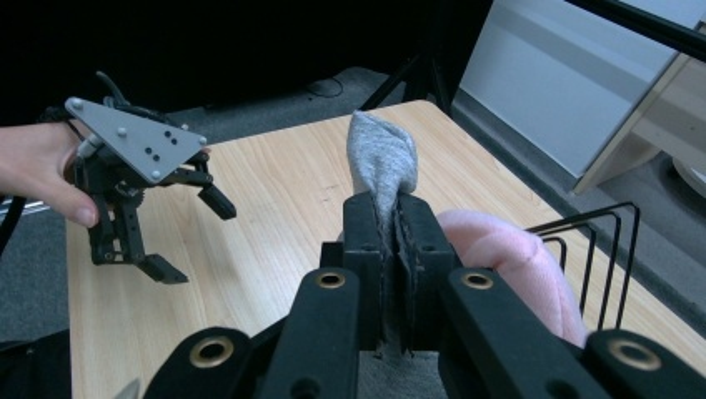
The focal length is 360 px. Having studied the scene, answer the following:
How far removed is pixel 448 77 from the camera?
5.129 ft

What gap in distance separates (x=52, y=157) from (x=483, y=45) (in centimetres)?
171.9

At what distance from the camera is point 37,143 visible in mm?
267

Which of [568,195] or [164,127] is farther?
[568,195]

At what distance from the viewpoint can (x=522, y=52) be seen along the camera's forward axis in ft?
4.82

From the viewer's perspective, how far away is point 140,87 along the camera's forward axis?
1.33 metres

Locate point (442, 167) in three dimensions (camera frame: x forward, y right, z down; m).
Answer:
(0.564, 0.141, -0.052)

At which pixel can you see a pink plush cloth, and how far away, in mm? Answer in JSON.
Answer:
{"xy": [508, 258], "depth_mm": 215}

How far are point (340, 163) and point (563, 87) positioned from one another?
1223 mm

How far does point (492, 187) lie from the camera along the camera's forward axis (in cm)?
54.4

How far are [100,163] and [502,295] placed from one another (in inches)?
11.96

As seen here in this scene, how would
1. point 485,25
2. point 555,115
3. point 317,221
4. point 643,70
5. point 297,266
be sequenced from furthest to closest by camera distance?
point 485,25, point 555,115, point 643,70, point 317,221, point 297,266

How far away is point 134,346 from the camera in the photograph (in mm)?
335

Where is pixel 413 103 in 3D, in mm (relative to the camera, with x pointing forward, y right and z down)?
(683, 118, -183)

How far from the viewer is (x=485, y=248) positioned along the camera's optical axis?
228mm

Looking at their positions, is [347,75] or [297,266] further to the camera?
[347,75]

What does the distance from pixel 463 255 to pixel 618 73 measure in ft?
4.35

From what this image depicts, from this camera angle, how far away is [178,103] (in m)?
1.46
